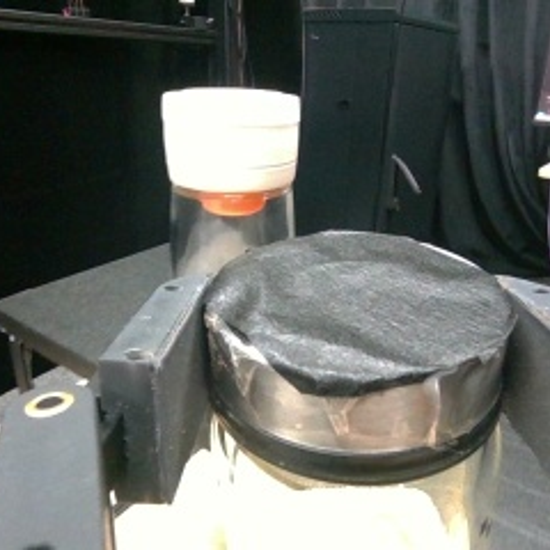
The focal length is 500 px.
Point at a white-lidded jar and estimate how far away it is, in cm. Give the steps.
Position in the image: (230, 127)
Opposite edges: (170, 181), (292, 181)
Apparent span = 292 - 170 = 122 px
True span: about 5.0 cm
Depth = focal length * true span / apparent span = 500 * 5.0 / 122 = 20.5 cm
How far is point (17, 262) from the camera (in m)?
1.212
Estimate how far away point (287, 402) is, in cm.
6.3
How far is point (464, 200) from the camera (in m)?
2.248
